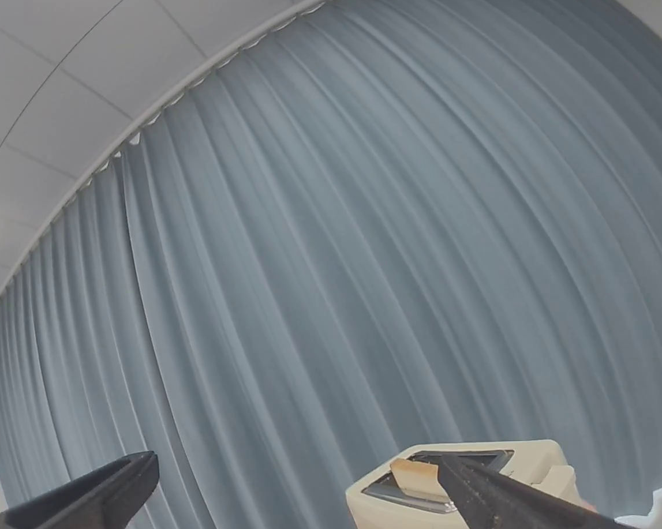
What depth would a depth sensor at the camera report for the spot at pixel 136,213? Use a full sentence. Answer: Judging by eye, the spot at pixel 136,213 is 1.44 metres from the camera.
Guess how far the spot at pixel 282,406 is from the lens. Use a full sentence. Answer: Measured from the camera, the spot at pixel 282,406 is 1.00 metres away.
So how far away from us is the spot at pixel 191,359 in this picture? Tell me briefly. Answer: The depth of the spot at pixel 191,359 is 1.17 metres.
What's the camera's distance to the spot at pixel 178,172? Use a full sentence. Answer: The range from the camera to the spot at pixel 178,172 is 1.43 metres.
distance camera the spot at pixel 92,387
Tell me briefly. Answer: The spot at pixel 92,387 sits 1.27 metres from the camera.
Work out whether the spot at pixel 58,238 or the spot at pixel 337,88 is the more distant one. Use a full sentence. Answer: Of the spot at pixel 58,238 and the spot at pixel 337,88, the one sitting further away is the spot at pixel 58,238.
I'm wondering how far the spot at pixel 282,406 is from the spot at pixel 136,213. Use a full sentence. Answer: The straight-line distance between the spot at pixel 136,213 and the spot at pixel 282,406 is 1.28 metres.
